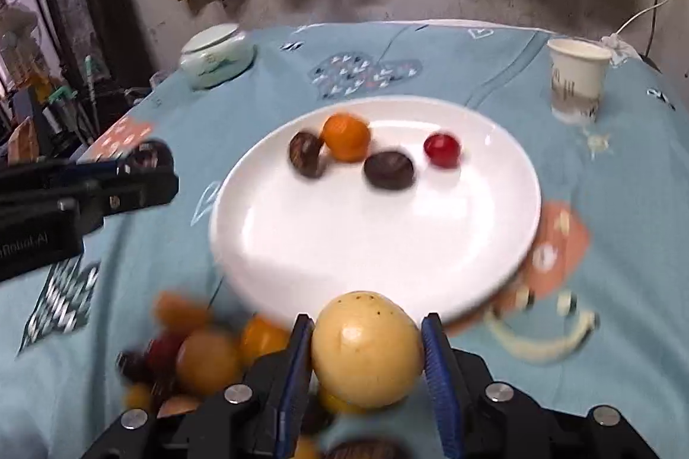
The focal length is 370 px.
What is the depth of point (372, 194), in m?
0.306
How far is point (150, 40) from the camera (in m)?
1.337
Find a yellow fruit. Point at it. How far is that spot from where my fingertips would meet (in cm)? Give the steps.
Where the fingertips would meet: pixel (373, 332), depth ≈ 12.9 cm
Yellow fruit: pixel (367, 358), depth ≈ 9.9 cm
Forward = object depth - fingertip depth = 9.9 - 12.9 = -3.0 cm
Right of the fingertips ≈ -0.2 cm
Down from the fingertips ≈ -0.1 cm
Total distance = √(forward² + right² + down²) = √((-3.0)² + (-0.2)² + (-0.1)²) = 3.0 cm
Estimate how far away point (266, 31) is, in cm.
69.2
